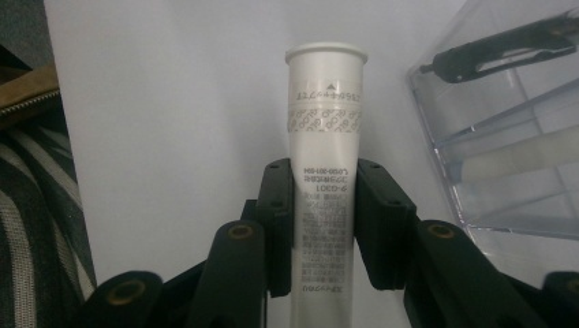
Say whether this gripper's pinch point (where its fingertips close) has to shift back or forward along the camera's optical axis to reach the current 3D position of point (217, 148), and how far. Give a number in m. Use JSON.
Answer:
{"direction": "forward", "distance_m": 0.035}

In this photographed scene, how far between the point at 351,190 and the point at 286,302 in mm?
84

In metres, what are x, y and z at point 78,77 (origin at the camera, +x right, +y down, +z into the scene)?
(-0.107, -0.045, 0.150)

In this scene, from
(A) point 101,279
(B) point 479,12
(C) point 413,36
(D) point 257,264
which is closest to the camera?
(D) point 257,264

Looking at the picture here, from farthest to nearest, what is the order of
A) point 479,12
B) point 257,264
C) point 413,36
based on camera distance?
point 413,36 → point 479,12 → point 257,264

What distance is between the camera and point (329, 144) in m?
0.076

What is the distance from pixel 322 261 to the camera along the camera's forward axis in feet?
0.258

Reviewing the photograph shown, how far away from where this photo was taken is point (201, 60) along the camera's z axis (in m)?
0.154

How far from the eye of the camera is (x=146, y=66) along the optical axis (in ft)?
0.499

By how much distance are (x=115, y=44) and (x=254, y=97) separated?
0.078 metres

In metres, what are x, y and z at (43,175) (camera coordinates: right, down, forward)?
(-0.161, 0.007, 0.193)

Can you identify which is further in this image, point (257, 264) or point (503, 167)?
point (503, 167)

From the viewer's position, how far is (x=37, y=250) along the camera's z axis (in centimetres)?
16.0

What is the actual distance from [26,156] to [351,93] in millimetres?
227

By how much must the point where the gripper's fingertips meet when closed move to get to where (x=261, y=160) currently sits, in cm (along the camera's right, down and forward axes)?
(-2.2, -1.0, 3.5)

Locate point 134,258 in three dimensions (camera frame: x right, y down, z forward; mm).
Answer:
(-73, 44, 139)

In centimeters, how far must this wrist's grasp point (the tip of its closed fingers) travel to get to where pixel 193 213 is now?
6.5

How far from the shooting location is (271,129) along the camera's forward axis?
0.150 meters

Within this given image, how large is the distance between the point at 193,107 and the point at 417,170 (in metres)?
0.117

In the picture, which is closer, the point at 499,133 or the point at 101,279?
the point at 499,133

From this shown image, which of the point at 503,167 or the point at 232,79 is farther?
the point at 232,79

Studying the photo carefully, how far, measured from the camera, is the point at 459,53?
4.43 inches

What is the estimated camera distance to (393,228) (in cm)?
6.9

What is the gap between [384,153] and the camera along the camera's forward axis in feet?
0.491

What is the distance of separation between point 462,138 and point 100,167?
0.166 metres

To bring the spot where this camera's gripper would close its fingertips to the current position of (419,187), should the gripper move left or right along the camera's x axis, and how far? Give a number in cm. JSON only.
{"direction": "right", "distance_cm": 5.7}

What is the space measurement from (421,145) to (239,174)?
9.3cm
